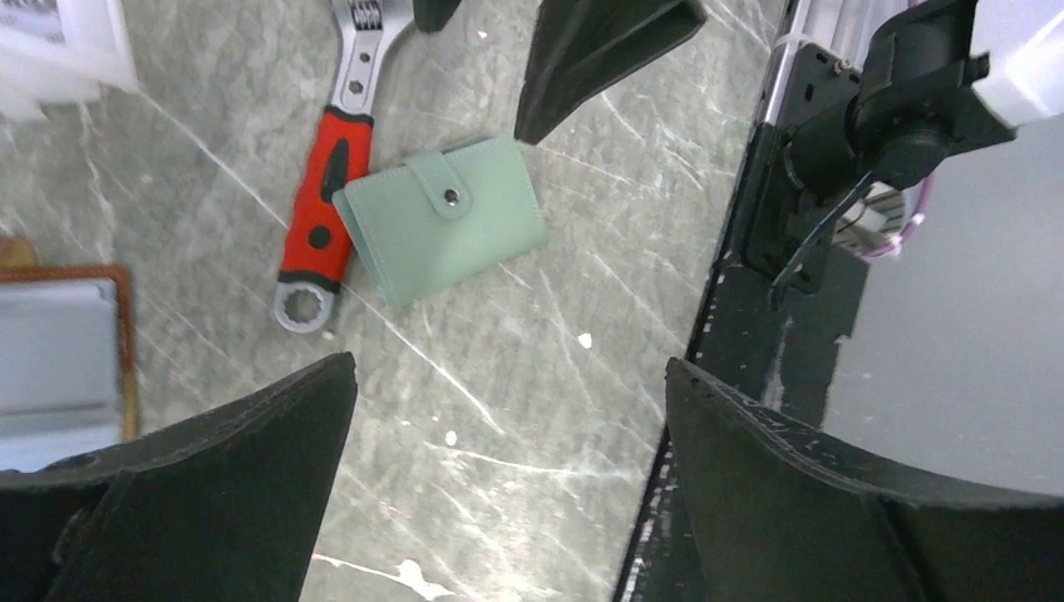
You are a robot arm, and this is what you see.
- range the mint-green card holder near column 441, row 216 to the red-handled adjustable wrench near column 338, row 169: 67 millimeters
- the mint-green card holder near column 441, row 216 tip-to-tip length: 110 millimeters
